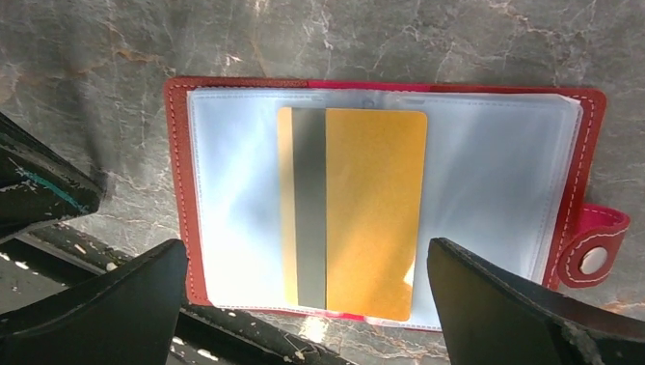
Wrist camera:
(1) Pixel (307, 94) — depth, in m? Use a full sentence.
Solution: The estimated depth of pixel (307, 94) from the camera is 0.157 m.
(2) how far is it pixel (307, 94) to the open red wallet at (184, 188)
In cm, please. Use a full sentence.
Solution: Measured point to point, pixel (307, 94) and the open red wallet at (184, 188) are 6.8 cm apart.
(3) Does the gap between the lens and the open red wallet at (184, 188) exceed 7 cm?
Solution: Yes.
